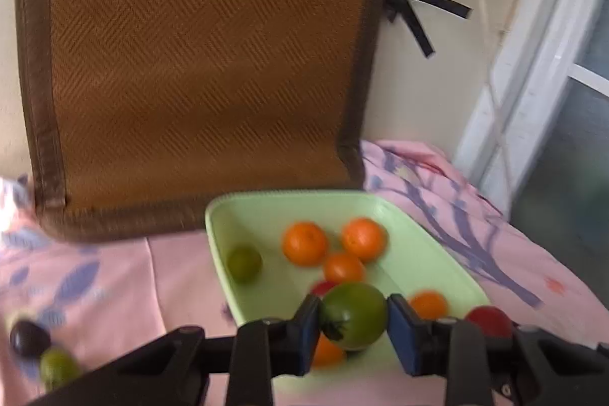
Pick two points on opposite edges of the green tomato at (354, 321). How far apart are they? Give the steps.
Real span ≈ 2.8 cm
Endpoints: (354, 282), (354, 351)
Span in the image = 351 − 282 = 69 px
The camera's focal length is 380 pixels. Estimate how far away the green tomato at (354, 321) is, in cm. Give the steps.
Distance from the camera = focal length × real span / span in the image = 380 × 2.8 / 69 = 15.4 cm
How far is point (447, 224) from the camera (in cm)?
45.1
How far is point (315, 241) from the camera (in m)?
0.300
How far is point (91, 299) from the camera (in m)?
0.211
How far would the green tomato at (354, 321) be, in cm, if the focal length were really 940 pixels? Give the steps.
Distance from the camera = focal length × real span / span in the image = 940 × 2.8 / 69 = 38.1 cm
